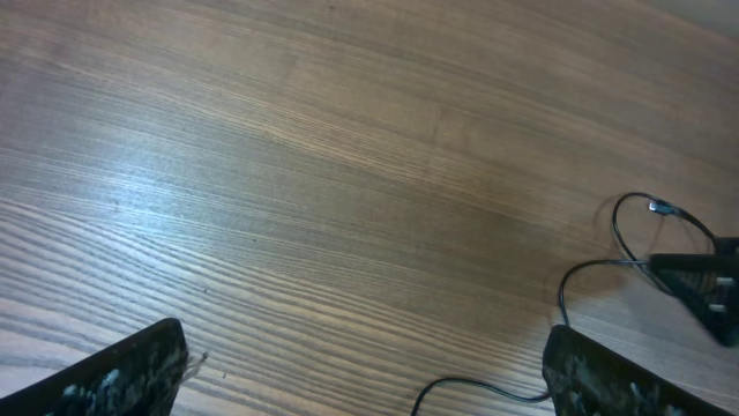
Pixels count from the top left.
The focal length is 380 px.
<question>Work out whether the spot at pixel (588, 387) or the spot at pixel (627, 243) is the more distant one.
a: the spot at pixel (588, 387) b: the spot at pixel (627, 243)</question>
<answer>b</answer>
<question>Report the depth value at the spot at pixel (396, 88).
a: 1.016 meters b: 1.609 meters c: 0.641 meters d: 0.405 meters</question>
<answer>d</answer>
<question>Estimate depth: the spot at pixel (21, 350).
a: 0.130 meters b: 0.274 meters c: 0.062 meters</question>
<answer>b</answer>
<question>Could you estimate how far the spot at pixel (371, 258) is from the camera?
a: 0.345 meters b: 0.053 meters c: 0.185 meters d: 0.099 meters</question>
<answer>a</answer>
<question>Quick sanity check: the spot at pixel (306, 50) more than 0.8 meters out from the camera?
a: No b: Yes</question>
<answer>a</answer>
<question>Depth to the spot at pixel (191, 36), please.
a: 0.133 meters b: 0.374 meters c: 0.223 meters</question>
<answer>b</answer>
